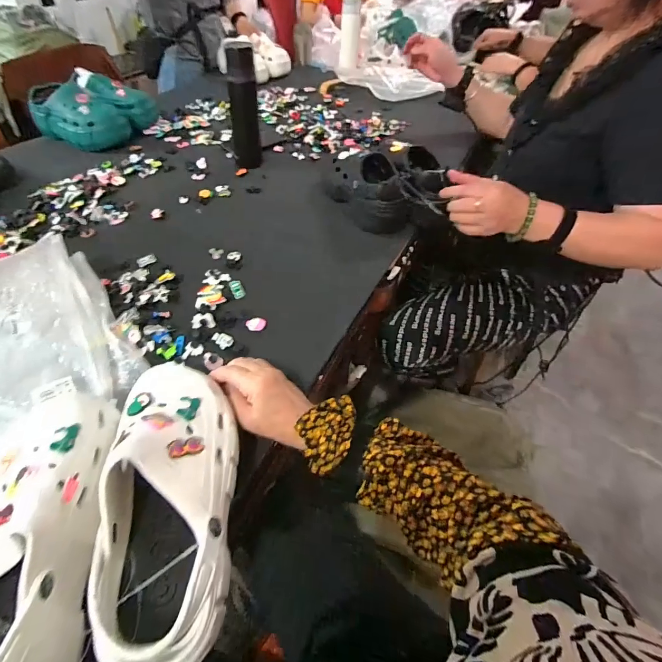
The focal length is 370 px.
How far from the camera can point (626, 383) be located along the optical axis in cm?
155.7

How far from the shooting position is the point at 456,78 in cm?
96.7

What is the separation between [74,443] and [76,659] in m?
0.16

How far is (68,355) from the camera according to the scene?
454mm

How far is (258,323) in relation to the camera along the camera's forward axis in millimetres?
532

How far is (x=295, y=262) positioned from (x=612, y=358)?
1.52m

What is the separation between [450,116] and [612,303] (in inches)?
41.62

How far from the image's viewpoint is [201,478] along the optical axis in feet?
1.08

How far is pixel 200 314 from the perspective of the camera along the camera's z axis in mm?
518

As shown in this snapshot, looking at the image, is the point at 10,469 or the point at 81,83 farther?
the point at 81,83

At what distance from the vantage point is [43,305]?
47.3 centimetres

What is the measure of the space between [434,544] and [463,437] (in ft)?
2.10

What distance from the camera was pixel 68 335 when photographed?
47.6cm

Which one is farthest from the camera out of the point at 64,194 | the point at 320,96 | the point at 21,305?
the point at 320,96

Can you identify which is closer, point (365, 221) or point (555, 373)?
point (365, 221)

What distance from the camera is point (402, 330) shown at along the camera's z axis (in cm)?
83.0

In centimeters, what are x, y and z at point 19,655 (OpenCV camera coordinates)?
(-20.4, 21.1, 23.9)

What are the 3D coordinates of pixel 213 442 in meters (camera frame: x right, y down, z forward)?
(-0.115, 0.106, 0.357)

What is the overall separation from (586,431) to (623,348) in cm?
51.4

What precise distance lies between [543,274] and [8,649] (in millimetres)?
977

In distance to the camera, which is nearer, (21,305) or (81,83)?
(21,305)

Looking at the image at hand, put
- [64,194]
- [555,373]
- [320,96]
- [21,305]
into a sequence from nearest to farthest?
1. [21,305]
2. [64,194]
3. [320,96]
4. [555,373]

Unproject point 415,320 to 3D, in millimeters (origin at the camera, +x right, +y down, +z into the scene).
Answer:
(179, -25, 834)
